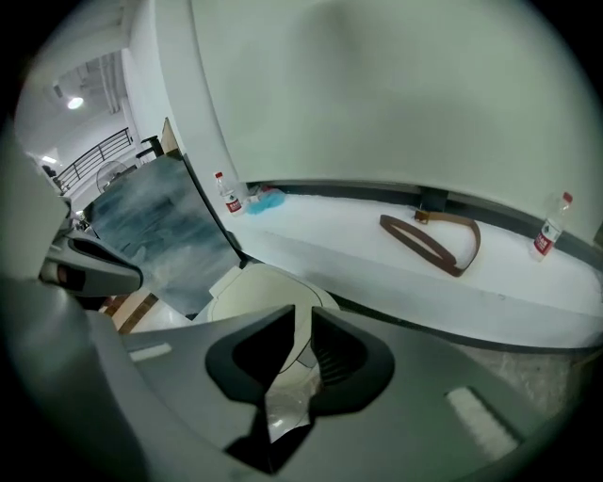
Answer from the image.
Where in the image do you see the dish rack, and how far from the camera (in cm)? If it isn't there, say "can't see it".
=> can't see it
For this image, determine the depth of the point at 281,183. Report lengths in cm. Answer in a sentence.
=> The camera is 73.7 centimetres from the point at 281,183.
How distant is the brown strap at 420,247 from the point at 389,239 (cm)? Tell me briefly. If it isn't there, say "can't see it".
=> Estimated: 8.6 centimetres.
